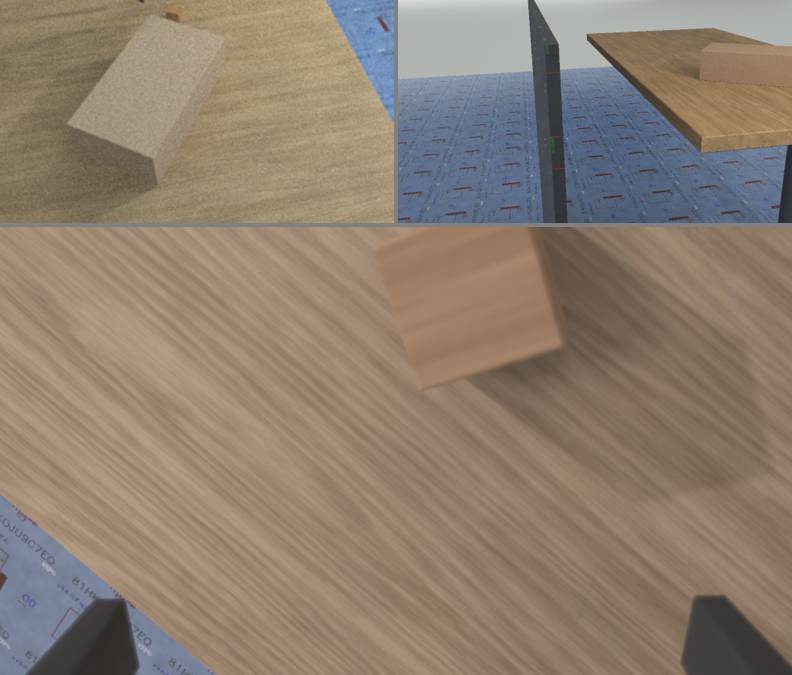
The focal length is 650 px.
- Straight-line distance, the spot at (12, 454) to the spot at (750, 279) (centimetres)? Digits only.
= 17.7
- Straight-line distance, the spot at (223, 555) to the spot at (604, 580) (centimetres)? Digits only.
= 9.2
- Straight-line distance, the spot at (627, 308) to the spot at (441, 451) (centimetres)? Digits only.
= 4.7
- which of the spot at (604, 580) and the spot at (750, 279) does the camera see from farther away
= spot at (604, 580)
- The spot at (223, 555): less than 20 cm from camera? Reply YES or NO.
= YES
- Estimate the distance between the camera and the spot at (12, 454). (in centimetres) Digits only.
= 17.2
- Which sits further from the lens, the spot at (441, 451) or the spot at (297, 620)?
= spot at (297, 620)
- From where this photo was taken, how far away is the spot at (627, 308) (centimetres)? Digits only.
= 12.2
